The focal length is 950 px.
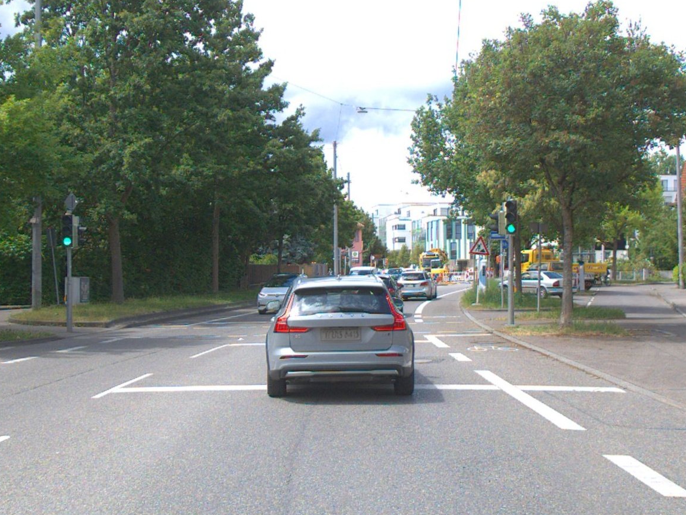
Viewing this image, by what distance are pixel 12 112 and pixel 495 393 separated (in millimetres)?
13063

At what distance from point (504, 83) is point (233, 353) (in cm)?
825

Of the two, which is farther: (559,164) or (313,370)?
(559,164)

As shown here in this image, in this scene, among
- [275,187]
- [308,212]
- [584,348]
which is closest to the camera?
[584,348]

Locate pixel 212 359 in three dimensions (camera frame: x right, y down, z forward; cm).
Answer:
(-246, 183, 1790)

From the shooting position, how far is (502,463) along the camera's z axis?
780 centimetres

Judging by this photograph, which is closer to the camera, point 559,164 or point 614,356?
point 614,356

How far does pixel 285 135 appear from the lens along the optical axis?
46.6 metres

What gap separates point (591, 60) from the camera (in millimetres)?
21217

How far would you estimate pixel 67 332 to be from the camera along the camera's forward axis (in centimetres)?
2752

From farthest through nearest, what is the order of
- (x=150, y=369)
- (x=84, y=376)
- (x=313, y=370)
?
(x=150, y=369) > (x=84, y=376) > (x=313, y=370)

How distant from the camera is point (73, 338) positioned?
25311 mm

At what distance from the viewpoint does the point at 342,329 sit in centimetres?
1108

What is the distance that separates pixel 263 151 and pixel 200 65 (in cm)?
1117

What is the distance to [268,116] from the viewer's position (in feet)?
155

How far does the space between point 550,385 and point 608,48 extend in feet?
39.7

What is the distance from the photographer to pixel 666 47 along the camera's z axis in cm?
2102

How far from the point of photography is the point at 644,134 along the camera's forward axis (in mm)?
21167

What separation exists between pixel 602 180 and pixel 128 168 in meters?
15.0

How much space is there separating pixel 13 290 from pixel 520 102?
88.0 feet

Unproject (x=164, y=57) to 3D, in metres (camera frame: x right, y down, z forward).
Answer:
(-5.86, -6.26, 31.21)

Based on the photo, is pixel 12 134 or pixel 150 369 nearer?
pixel 150 369

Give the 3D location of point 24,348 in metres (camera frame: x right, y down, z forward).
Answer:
(-7.49, 2.04, 22.23)
